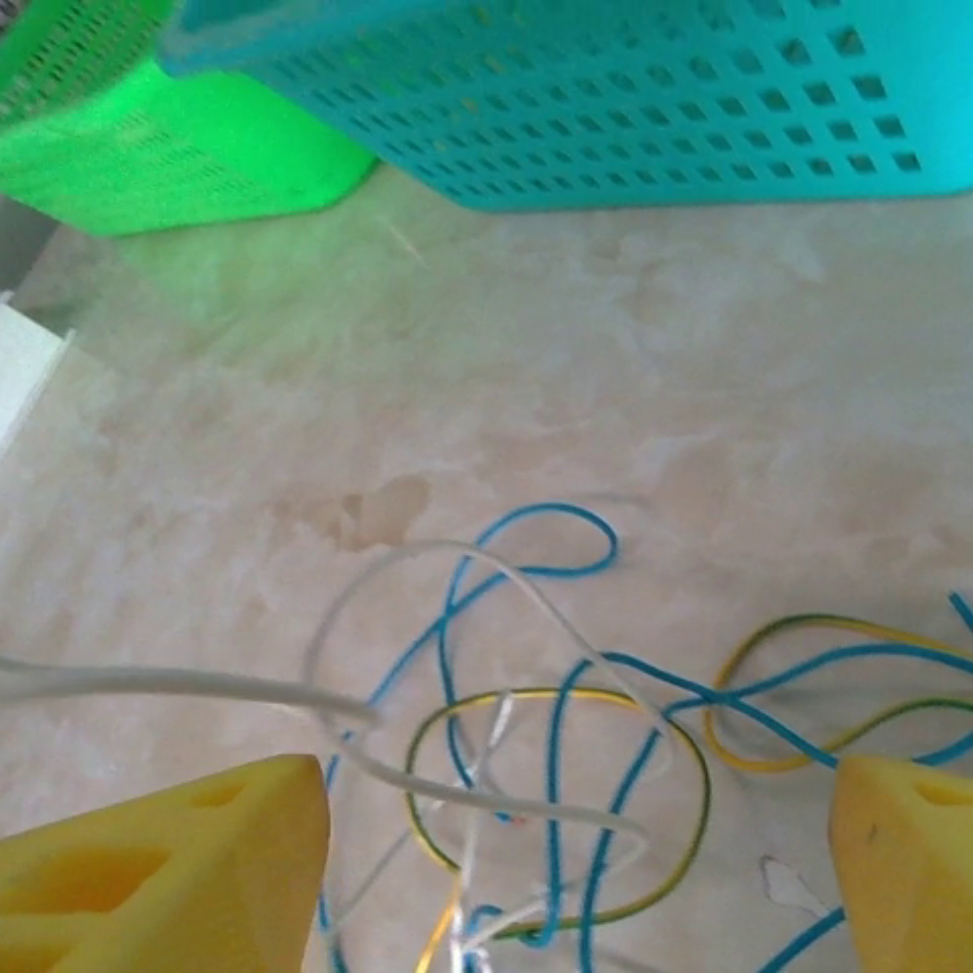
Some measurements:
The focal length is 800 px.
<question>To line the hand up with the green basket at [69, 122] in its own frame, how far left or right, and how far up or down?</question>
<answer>Left 7.6 in, up 2.7 in</answer>
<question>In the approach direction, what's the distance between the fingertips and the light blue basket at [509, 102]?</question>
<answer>~6.3 in</answer>
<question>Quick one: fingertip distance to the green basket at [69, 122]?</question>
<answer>~13.3 in</answer>
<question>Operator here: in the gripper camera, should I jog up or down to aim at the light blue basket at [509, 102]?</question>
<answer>Up</answer>
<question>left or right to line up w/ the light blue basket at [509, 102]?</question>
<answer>Left</answer>
